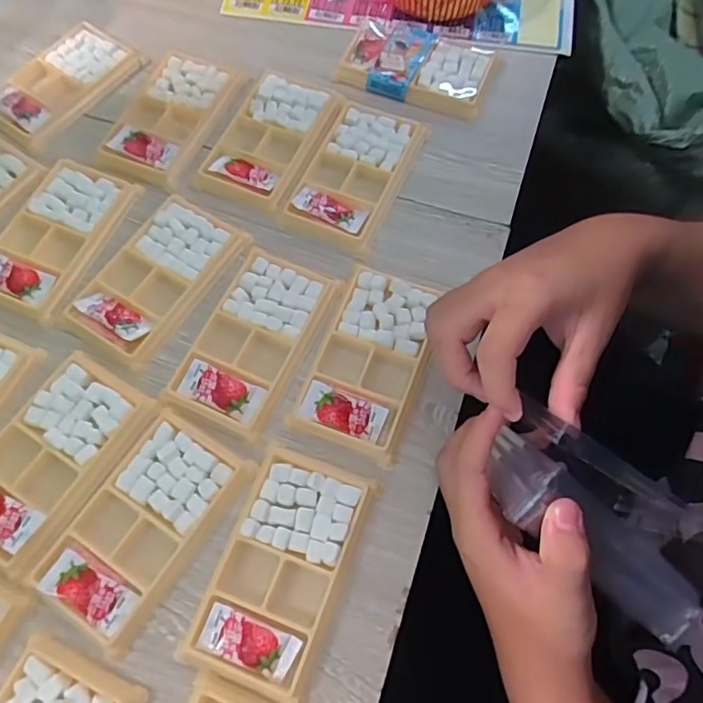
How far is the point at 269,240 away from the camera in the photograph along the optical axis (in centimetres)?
46.8

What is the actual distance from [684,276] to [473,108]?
0.244 m

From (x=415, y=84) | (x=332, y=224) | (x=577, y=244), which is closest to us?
(x=577, y=244)

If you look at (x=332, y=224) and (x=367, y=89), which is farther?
(x=367, y=89)

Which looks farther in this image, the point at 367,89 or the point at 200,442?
the point at 367,89

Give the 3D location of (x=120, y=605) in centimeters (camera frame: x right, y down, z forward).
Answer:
(-14.2, 15.5, 35.3)

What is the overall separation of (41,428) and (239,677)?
21.0 centimetres

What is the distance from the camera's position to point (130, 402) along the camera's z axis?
0.401 meters

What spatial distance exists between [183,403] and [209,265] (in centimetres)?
11.0

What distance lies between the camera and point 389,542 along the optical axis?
0.369 metres

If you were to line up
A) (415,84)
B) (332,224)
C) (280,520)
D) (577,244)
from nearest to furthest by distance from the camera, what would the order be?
(577,244), (280,520), (332,224), (415,84)

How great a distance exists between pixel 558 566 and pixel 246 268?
29.8cm

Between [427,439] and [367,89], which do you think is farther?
[367,89]

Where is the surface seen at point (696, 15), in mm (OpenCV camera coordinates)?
(435, -424, 727)

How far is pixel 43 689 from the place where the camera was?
13.08 inches

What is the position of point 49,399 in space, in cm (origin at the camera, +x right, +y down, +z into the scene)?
(-21.0, 3.4, 40.1)

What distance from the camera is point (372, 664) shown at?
0.343 meters

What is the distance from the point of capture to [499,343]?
0.957ft

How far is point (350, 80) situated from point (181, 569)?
1.436 feet

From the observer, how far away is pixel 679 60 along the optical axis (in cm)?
58.0

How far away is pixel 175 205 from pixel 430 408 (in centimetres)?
26.1

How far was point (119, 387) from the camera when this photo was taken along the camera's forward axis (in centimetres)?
41.1

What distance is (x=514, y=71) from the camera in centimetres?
52.3
